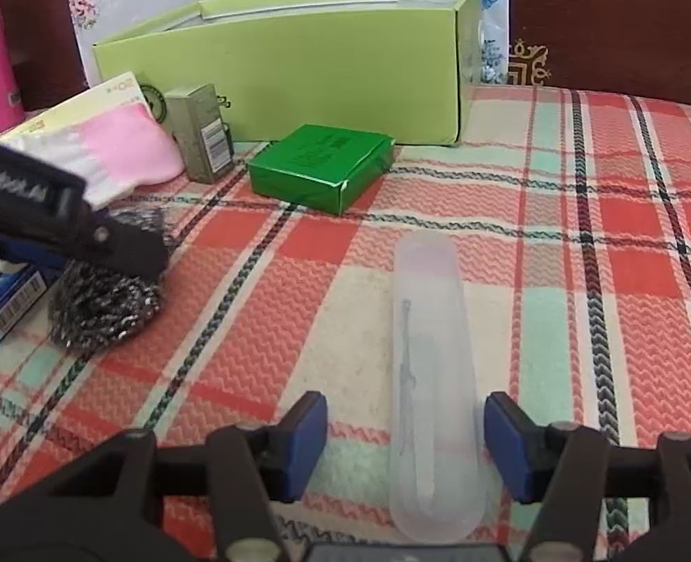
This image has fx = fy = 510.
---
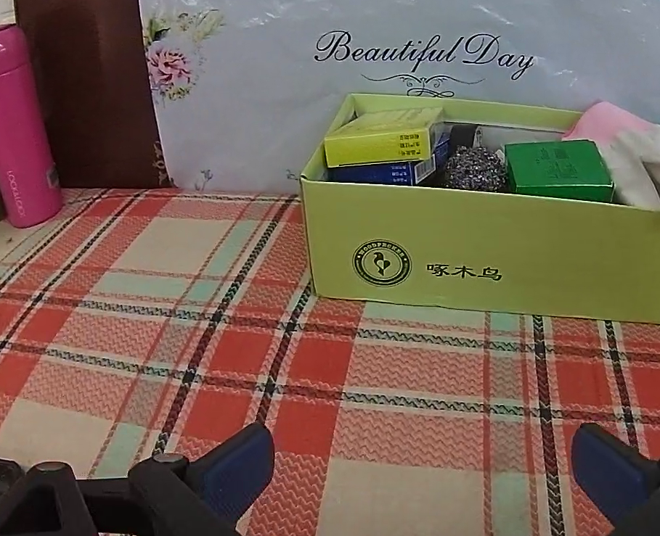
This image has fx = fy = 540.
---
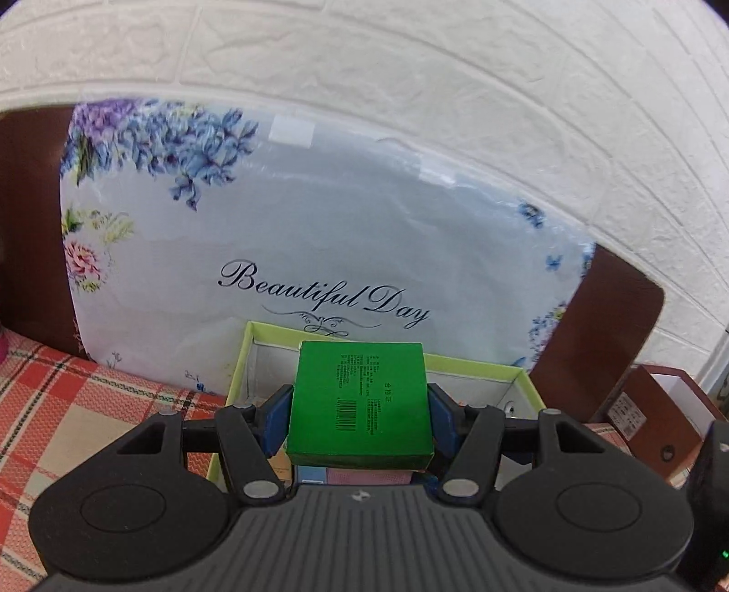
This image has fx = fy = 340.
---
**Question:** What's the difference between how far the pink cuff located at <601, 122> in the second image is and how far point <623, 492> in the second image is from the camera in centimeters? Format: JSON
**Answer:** {"result_cm": 25.5}

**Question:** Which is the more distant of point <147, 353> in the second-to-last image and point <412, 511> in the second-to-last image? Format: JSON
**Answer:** {"result": "point <147, 353> in the second-to-last image"}

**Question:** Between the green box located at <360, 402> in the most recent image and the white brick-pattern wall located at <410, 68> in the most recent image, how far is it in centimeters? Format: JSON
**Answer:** {"result_cm": 22.6}

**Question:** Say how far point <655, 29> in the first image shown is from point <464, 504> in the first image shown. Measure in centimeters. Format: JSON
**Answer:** {"result_cm": 41.3}

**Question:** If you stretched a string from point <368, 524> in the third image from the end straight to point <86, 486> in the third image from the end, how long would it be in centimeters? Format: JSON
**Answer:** {"result_cm": 8.1}

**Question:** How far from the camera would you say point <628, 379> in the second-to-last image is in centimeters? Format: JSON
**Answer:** {"result_cm": 27.8}

